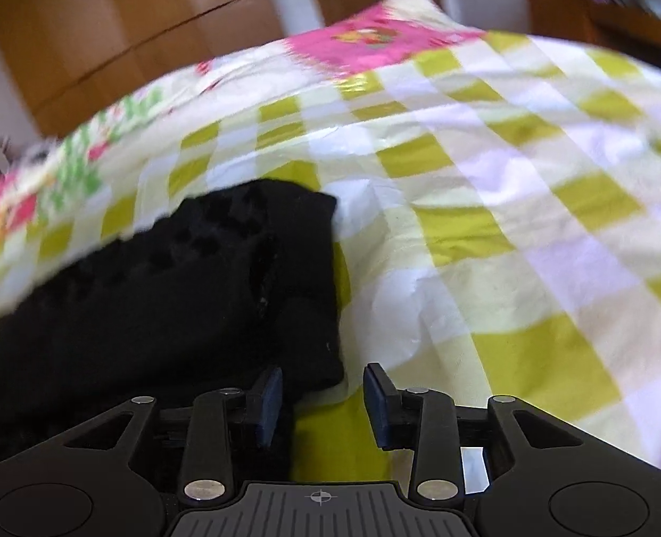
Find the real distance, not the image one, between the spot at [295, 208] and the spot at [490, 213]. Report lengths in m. It's about 0.129 meters.
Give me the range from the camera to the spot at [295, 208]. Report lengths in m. The spot at [295, 208] sits about 0.265 meters away.
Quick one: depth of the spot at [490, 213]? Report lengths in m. Roughly 0.241 meters.
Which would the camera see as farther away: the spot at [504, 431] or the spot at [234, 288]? Farther: the spot at [234, 288]
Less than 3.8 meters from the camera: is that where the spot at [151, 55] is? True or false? true
